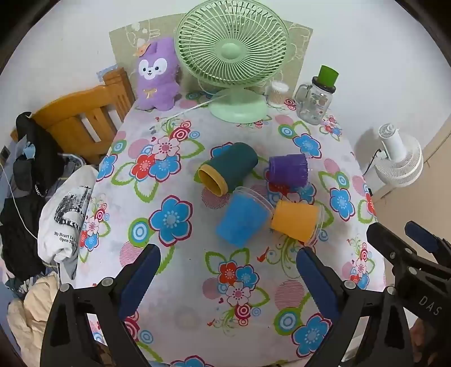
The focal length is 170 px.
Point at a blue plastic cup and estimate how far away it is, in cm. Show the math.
Position in the image: (248, 212)
Endpoints: (226, 209), (262, 227)
Apparent size = sqrt((262 - 226)^2 + (227 - 209)^2) = 40 px
Real size: about 6.4 cm
Depth = focal length * real size / apparent size = 170 * 6.4 / 40 = 27.2 cm
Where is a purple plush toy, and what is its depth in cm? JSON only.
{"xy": [158, 88], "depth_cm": 38.5}
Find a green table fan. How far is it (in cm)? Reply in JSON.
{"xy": [223, 55], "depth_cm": 23.2}
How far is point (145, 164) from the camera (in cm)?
36.3
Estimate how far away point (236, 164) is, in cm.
31.0
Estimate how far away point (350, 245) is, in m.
0.296
